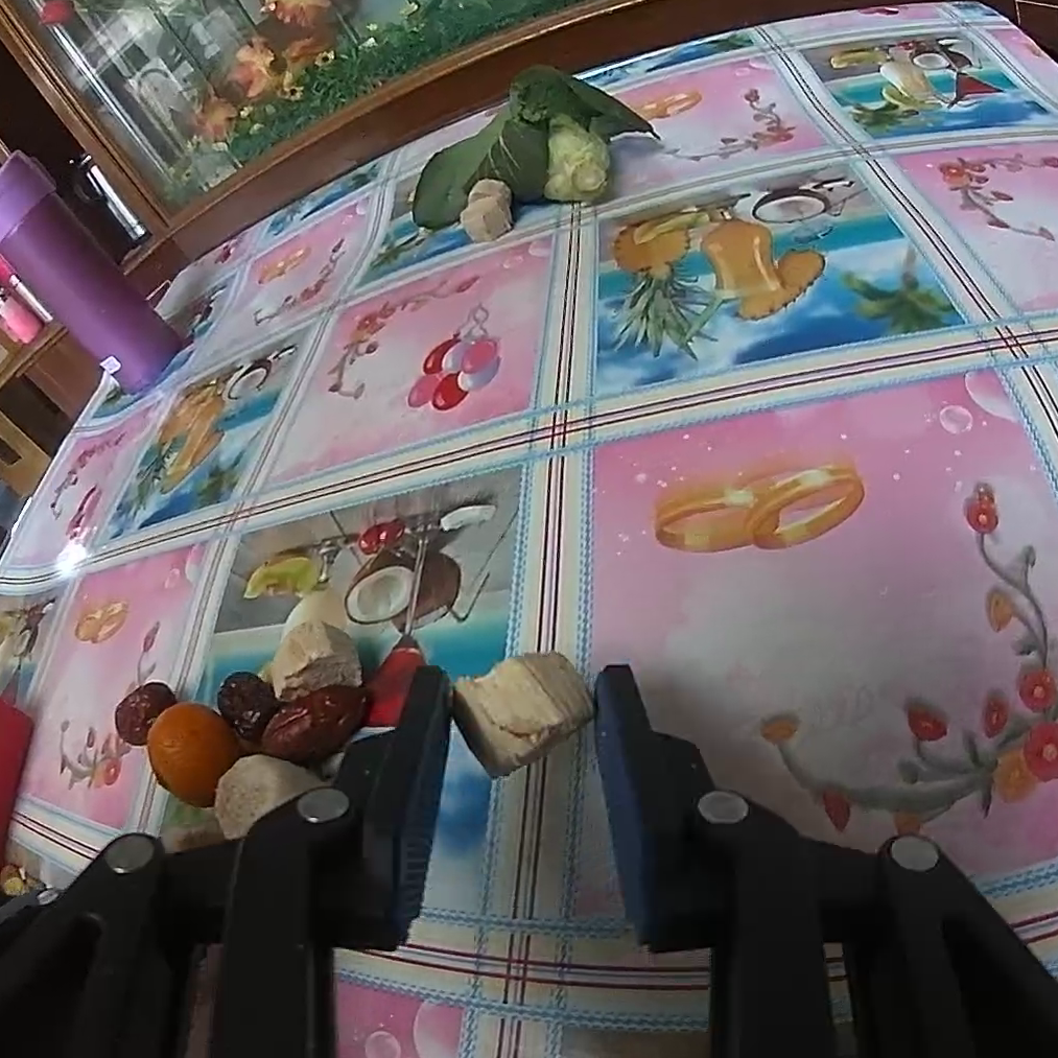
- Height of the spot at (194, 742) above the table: 0.023 m
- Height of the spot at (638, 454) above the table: 0.000 m
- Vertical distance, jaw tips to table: 0.018 m
